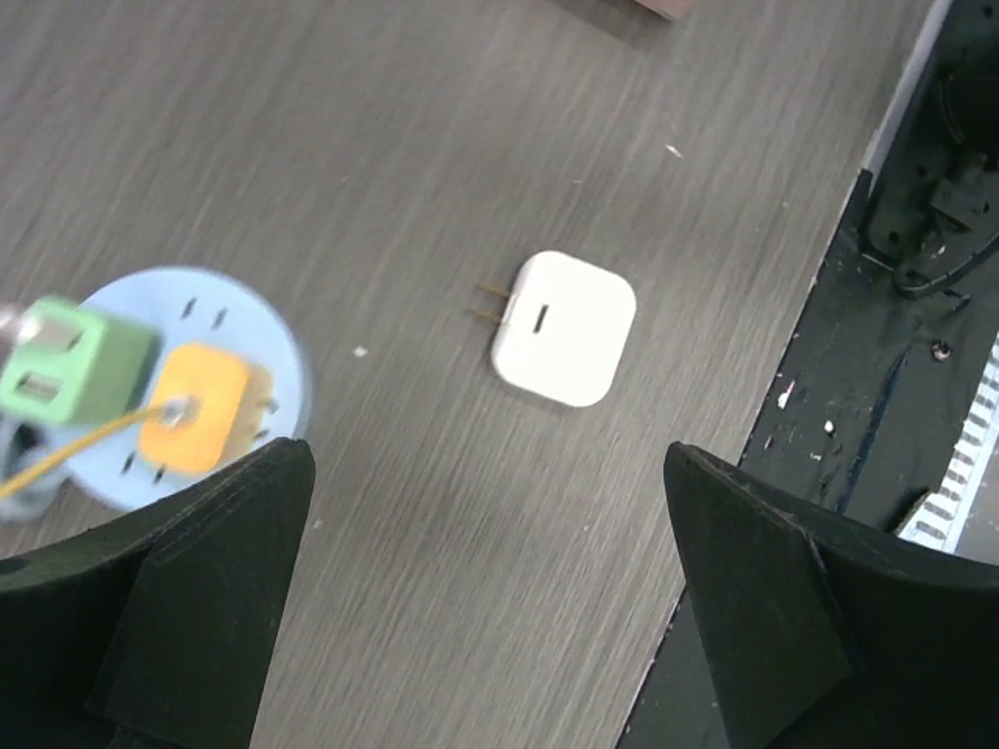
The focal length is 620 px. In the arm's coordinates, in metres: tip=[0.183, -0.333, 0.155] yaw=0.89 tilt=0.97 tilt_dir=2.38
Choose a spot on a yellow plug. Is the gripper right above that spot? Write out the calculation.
Yellow plug: at (227, 389)
Going straight down, the gripper lands at: (455, 444)
Gap right in the image: about -0.081 m
Gap up in the image: about 0.019 m
Image right, in the arm's axes = (cos(yaw), sin(yaw)) = (cos(0.89), sin(0.89)) = (0.629, 0.777)
Image up, in the arm's axes = (-sin(yaw), cos(yaw)) = (-0.777, 0.629)
Move = gap right * image right + gap up * image up = -0.081 * (0.629, 0.777) + 0.019 * (-0.777, 0.629) = (-0.066, -0.051) m
Goal = tip + move = (0.183, -0.333) + (-0.066, -0.051) = (0.117, -0.384) m
Length of the move = sqrt((-0.066)^2 + (-0.051)^2) = 0.083 m
Lined up (within 0.02 m)? 0.083 >= 0.02, so no
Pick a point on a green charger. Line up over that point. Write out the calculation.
Green charger: at (81, 383)
Going straight down, the gripper lands at: (455, 444)
Gap right in the image: about -0.126 m
Gap up in the image: about 0.020 m
Image right, in the arm's axes = (cos(yaw), sin(yaw)) = (cos(0.89), sin(0.89)) = (0.629, 0.777)
Image up, in the arm's axes = (-sin(yaw), cos(yaw)) = (-0.777, 0.629)
Move = gap right * image right + gap up * image up = -0.126 * (0.629, 0.777) + 0.020 * (-0.777, 0.629) = (-0.095, -0.085) m
Goal = tip + move = (0.183, -0.333) + (-0.095, -0.085) = (0.088, -0.418) m
Length of the move = sqrt((-0.095)^2 + (-0.085)^2) = 0.127 m
Lined up before moving (within 0.02 m)? 0.127 >= 0.02, so no
